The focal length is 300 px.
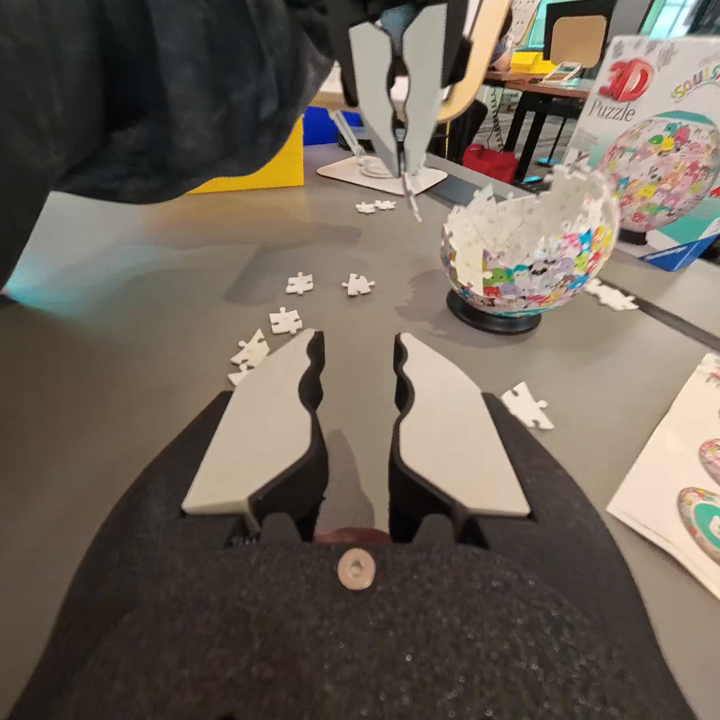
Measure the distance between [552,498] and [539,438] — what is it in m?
0.165

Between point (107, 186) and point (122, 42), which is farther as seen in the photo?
point (107, 186)

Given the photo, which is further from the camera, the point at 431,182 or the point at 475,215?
the point at 431,182

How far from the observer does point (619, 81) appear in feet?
1.126

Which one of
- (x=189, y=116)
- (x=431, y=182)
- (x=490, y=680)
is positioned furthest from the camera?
(x=431, y=182)

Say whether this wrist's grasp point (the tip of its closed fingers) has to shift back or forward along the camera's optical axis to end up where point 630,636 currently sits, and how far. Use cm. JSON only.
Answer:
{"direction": "back", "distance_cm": 9.7}

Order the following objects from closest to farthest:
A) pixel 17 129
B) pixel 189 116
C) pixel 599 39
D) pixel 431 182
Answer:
pixel 17 129 → pixel 189 116 → pixel 431 182 → pixel 599 39

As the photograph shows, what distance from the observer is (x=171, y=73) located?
22.1cm

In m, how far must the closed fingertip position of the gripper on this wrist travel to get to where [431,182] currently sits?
0.552

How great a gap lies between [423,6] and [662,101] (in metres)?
0.310

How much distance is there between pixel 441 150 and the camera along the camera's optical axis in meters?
1.287

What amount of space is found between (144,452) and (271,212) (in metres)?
0.393

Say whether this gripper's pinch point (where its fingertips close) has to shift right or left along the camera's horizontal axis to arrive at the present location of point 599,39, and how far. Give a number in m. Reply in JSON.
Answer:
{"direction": "right", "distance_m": 1.455}

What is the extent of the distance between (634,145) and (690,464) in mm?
369

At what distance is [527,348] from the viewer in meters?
0.267

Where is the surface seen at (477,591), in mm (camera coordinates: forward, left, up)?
(47, -18, -36)

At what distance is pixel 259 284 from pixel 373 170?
1.332ft

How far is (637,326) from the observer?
29.0 cm

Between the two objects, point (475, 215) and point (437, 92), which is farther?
point (475, 215)

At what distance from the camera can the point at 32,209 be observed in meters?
0.222

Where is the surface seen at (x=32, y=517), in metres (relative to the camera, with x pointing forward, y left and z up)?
(0.166, 0.180, -0.086)

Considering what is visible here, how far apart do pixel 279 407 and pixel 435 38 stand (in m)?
0.257

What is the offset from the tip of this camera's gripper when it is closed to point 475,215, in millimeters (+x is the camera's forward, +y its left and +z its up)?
(156, -115, 133)

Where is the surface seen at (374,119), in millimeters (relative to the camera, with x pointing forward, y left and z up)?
(222, -10, 177)

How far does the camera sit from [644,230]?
14.45 inches

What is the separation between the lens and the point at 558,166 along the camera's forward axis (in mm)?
251

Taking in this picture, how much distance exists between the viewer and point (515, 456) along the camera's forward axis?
7.3 cm
